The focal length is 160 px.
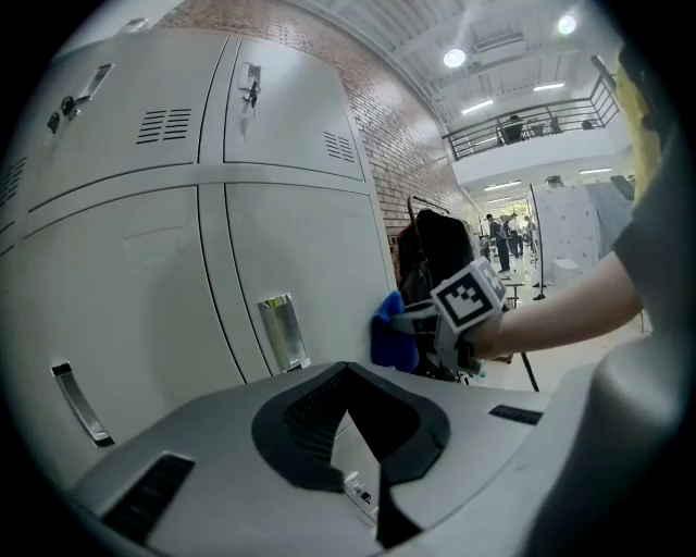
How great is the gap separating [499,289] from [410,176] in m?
1.749

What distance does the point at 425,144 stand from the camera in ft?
6.854

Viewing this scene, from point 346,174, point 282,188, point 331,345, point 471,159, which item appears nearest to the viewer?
point 282,188

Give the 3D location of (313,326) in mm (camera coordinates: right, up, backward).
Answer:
(-48, -68, -221)

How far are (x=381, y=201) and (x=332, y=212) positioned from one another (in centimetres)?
95.9

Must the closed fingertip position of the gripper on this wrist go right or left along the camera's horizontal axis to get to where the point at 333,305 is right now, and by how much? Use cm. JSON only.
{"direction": "left", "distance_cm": 3.1}

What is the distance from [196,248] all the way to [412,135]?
2.714 metres

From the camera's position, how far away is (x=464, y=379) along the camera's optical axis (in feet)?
3.423

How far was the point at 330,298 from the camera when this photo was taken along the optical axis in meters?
0.242

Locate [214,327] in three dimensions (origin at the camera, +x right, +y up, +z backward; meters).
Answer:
(-0.142, -0.053, -0.143)

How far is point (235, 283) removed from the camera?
0.529ft

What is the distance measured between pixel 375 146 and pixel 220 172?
1.391 m

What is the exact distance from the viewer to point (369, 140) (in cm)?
105.3

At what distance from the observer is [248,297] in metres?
0.170

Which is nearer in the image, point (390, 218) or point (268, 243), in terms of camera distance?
point (268, 243)

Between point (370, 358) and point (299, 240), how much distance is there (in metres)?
0.242

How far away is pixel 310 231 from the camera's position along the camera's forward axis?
0.227 m

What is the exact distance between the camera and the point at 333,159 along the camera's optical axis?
26.4 cm

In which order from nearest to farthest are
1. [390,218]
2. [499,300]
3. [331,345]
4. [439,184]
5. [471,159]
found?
[499,300], [331,345], [390,218], [439,184], [471,159]

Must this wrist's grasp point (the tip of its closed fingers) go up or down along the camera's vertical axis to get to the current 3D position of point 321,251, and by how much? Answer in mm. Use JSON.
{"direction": "up", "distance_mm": 92}

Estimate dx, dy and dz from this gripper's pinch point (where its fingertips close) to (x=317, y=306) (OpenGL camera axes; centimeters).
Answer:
(-5.2, 1.4, -11.7)

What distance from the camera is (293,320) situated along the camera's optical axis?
202 mm

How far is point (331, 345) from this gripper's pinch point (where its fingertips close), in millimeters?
140

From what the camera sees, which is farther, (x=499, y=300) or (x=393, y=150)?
(x=393, y=150)

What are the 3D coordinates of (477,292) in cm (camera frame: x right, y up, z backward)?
(15.0, -1.6, -16.1)

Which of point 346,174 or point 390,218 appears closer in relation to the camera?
point 346,174

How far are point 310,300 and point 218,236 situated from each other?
139mm
